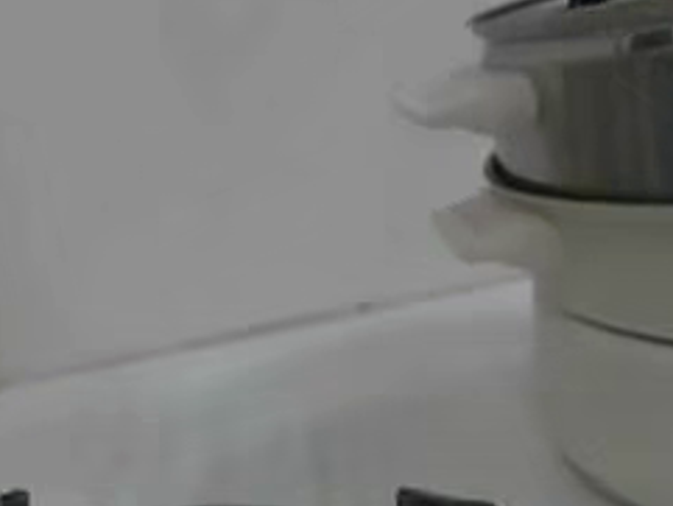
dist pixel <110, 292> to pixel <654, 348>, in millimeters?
~475 mm
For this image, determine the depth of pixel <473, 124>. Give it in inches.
~15.9 in
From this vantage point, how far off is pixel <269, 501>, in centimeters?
~49.0 cm
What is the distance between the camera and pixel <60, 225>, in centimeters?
~72.4 cm
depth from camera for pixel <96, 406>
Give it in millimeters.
~664 mm
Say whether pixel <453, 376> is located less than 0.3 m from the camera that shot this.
no
